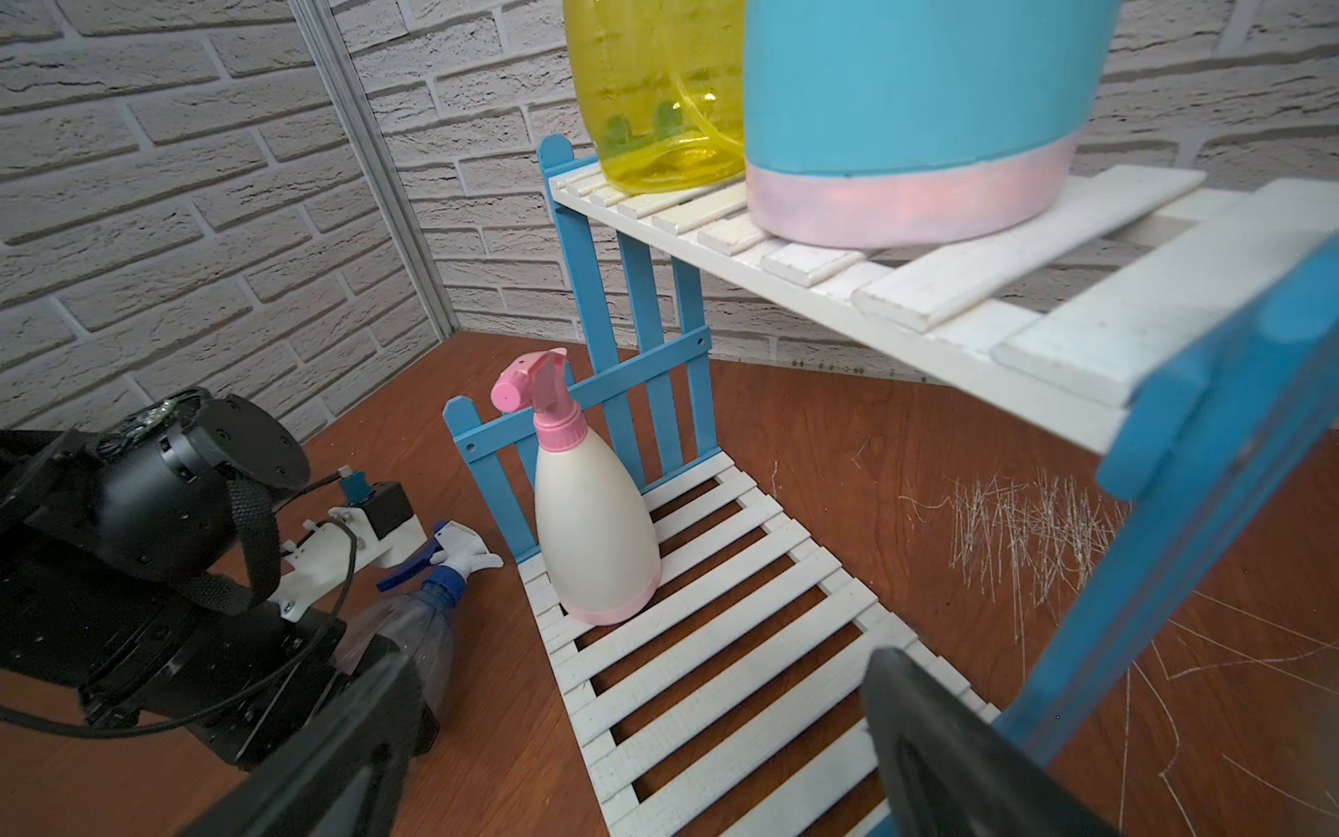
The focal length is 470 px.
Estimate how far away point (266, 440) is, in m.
0.22
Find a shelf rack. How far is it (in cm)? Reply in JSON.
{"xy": [1178, 370], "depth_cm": 6.5}
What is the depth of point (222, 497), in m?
0.20
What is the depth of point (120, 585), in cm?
19.9
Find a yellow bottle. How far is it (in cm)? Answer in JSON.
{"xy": [657, 54], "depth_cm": 17.3}
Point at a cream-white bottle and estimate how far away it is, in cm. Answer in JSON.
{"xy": [597, 533], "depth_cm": 31.4}
